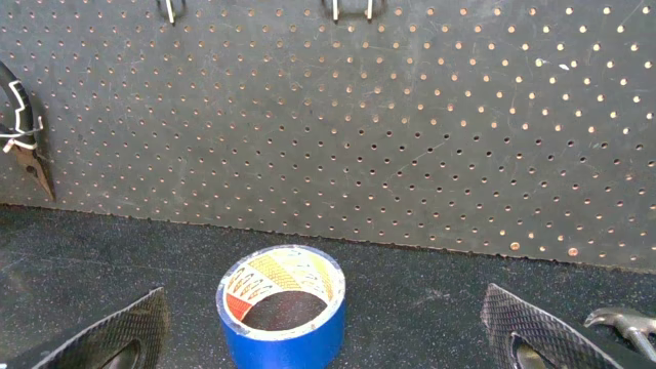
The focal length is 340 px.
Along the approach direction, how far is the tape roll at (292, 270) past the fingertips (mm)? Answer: 143
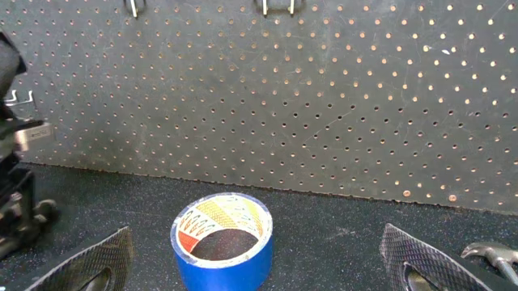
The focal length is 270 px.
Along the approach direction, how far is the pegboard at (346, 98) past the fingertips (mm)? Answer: 215
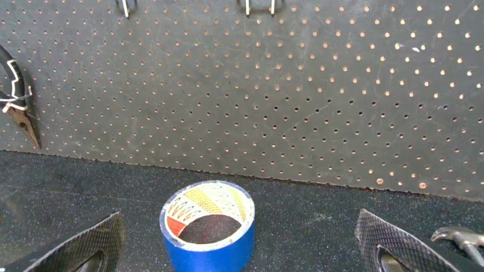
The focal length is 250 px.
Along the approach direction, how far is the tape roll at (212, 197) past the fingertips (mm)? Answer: 143
